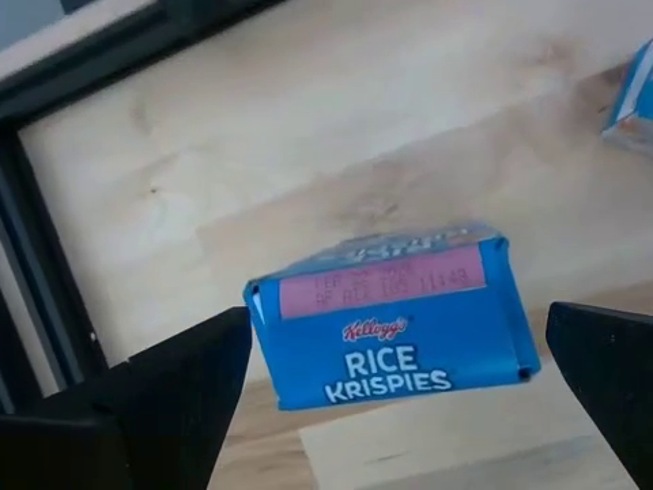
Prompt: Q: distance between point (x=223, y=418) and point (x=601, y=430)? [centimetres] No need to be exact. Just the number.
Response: 8

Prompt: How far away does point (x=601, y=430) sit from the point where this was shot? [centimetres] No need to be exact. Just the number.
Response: 8

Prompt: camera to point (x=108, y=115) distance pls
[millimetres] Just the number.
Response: 264

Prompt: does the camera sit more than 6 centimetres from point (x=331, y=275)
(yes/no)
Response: Yes

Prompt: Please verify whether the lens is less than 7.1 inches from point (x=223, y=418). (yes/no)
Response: Yes

